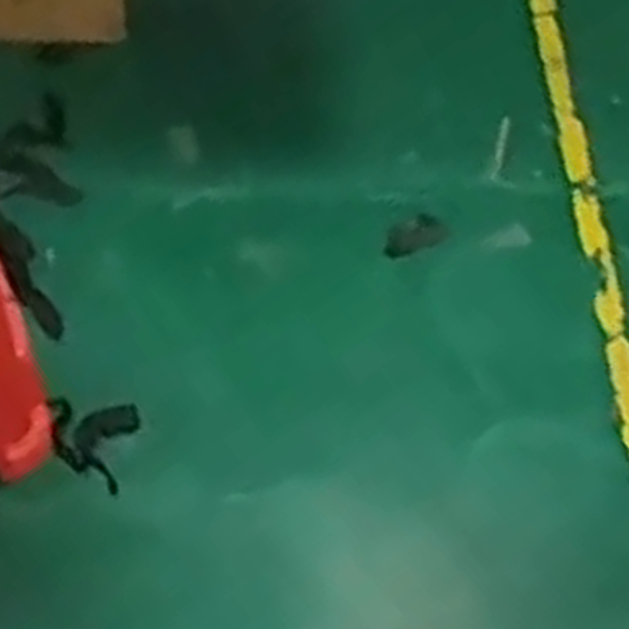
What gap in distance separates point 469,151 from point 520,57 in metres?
0.300

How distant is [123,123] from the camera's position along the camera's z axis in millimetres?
2118

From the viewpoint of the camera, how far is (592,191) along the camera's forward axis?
2.166m

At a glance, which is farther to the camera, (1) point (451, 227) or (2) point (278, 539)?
(1) point (451, 227)

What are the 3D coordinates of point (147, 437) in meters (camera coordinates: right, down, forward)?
(-0.232, 0.171, 1.797)

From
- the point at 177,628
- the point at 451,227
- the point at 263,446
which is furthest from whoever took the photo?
the point at 451,227

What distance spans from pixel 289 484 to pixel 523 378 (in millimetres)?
397

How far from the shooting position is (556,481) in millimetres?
1865

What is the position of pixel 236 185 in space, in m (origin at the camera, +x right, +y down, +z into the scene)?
(-0.126, -0.206, 2.089)

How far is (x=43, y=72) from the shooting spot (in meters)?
2.109

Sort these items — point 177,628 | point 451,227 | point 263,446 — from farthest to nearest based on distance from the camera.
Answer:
point 451,227
point 263,446
point 177,628

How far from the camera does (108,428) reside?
5.874 ft

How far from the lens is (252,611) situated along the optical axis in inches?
66.36

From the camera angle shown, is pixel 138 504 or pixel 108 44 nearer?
pixel 138 504

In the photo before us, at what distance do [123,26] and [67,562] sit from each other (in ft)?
3.114

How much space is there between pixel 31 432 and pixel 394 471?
1.657 ft

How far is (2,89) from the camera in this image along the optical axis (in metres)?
2.066

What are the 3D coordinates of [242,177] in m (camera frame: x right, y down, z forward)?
(-0.116, -0.221, 2.107)

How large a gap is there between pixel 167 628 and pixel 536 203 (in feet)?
3.059

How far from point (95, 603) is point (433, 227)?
32.57 inches

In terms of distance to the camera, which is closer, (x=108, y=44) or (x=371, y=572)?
(x=371, y=572)

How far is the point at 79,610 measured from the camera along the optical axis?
1.640 m

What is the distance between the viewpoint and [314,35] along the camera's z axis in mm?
2310
